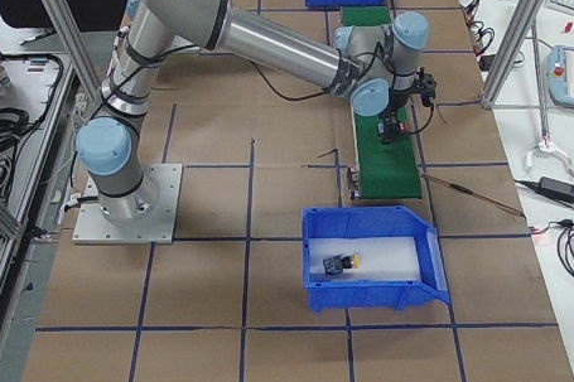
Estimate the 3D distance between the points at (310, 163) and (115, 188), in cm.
52.3
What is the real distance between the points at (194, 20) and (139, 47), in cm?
24.4
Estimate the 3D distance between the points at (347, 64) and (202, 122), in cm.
62.8
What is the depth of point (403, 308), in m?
1.078
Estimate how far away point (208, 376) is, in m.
1.008
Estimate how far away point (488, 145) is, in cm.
132.9
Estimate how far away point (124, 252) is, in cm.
116.2
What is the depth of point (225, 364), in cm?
101.8
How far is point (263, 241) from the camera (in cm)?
117.8
